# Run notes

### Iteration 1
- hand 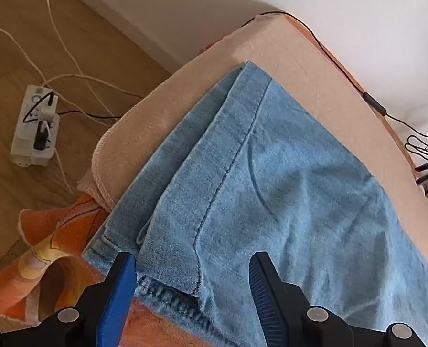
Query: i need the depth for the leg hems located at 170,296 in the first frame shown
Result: 0.131 meters.
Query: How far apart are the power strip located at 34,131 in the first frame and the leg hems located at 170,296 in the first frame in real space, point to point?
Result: 0.421 meters.

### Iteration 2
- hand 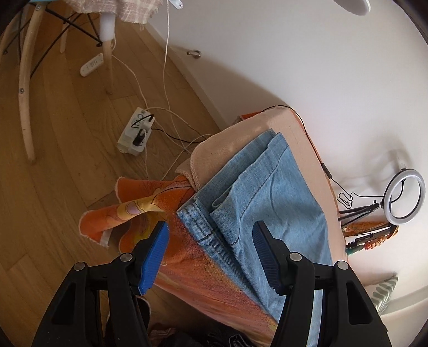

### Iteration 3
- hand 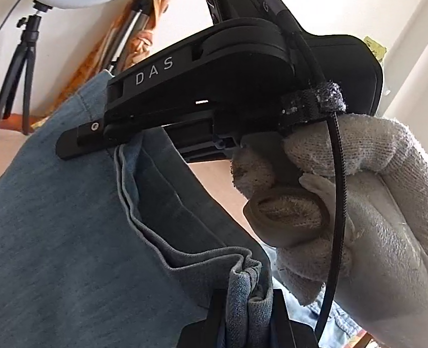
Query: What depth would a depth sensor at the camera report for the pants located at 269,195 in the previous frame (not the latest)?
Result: 0.206 meters.
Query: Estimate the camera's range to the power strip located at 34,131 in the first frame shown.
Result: 0.421 meters.
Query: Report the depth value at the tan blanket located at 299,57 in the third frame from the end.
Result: 0.416 meters.
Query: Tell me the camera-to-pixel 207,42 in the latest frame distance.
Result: 0.115 meters.
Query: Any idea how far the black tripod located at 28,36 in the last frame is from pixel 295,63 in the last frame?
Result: 0.499 meters.
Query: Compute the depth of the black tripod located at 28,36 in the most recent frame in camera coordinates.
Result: 0.417 meters.
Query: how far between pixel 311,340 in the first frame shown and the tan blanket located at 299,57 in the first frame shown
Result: 0.428 meters.
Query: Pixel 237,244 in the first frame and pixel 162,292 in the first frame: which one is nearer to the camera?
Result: Pixel 162,292 in the first frame.
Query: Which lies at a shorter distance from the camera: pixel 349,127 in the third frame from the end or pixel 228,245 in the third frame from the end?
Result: Pixel 228,245 in the third frame from the end.
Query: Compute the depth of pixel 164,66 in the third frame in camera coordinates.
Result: 0.125 meters.
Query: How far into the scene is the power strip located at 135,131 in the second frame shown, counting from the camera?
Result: 0.424 meters.
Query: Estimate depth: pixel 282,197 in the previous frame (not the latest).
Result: 0.226 meters.
